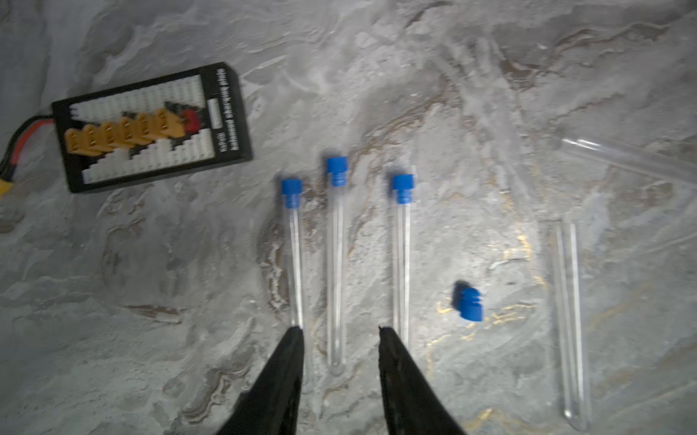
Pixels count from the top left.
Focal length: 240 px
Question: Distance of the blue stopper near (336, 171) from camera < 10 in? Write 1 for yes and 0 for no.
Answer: 1

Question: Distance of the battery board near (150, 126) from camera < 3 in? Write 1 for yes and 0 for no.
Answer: 0

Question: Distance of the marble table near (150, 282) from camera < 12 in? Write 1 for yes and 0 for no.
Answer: 1

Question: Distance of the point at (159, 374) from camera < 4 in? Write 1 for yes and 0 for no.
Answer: 0

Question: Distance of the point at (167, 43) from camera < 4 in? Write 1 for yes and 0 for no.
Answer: 0

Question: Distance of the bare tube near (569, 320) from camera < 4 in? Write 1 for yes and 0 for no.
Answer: 0

